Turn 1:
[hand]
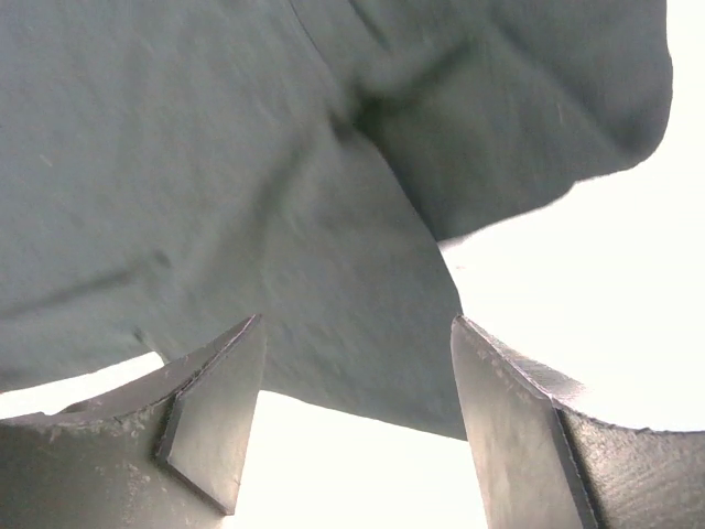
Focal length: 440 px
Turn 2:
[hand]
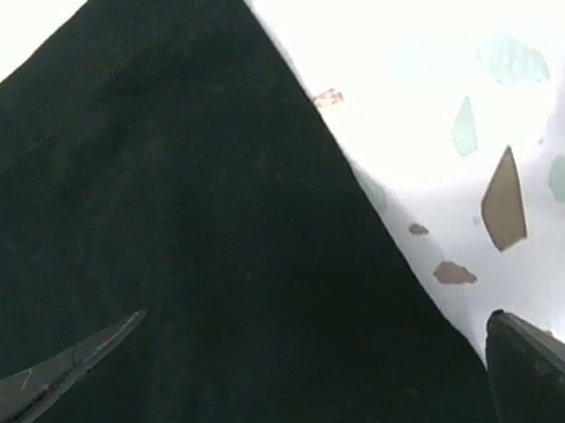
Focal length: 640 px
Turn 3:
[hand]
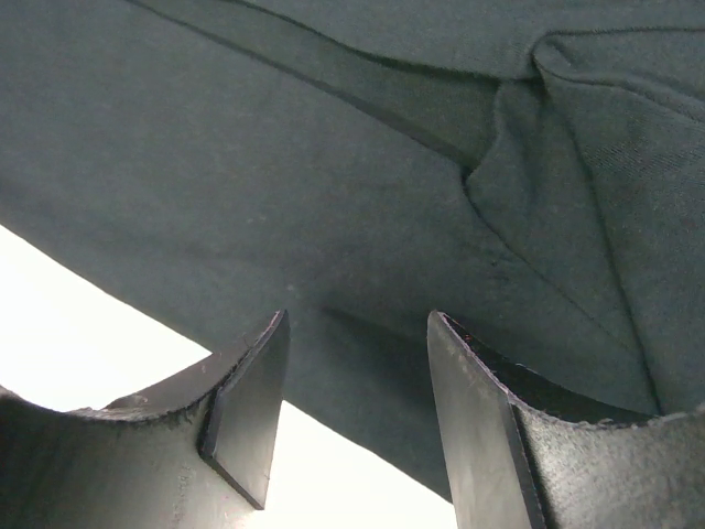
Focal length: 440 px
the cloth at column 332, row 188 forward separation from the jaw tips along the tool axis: 3.9 cm
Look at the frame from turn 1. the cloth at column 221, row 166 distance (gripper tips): 12.5 cm
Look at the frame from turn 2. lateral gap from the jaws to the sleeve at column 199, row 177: Left 3.4 cm
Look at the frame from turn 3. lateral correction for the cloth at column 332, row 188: Left 0.9 cm
